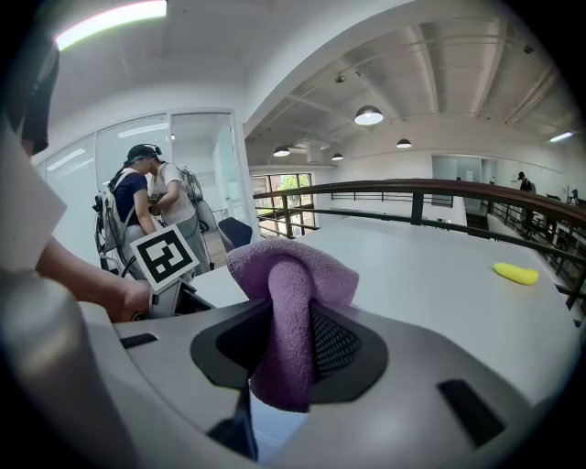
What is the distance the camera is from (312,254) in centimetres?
10.8

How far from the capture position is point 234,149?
1919 millimetres

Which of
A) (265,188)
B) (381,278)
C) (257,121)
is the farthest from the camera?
(265,188)

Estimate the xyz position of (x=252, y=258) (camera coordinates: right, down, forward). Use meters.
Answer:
(-0.032, 0.020, 0.104)

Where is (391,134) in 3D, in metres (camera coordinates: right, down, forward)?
(3.918, -3.944, 4.130)

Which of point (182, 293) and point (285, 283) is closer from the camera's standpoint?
point (285, 283)

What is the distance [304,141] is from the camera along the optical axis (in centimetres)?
437.0

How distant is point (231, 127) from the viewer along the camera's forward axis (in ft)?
5.94

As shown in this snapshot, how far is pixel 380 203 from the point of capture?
5651 millimetres

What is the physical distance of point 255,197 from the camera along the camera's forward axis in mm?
2250

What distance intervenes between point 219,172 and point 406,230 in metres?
2.68

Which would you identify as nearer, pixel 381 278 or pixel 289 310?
pixel 289 310

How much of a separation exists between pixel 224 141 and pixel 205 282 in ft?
8.05

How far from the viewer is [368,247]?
0.46m

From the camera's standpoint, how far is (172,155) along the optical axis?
145.4cm

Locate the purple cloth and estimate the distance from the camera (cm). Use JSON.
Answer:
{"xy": [291, 285], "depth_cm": 9.7}

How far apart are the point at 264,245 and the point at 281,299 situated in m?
0.04

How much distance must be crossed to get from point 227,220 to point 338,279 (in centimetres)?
122.2
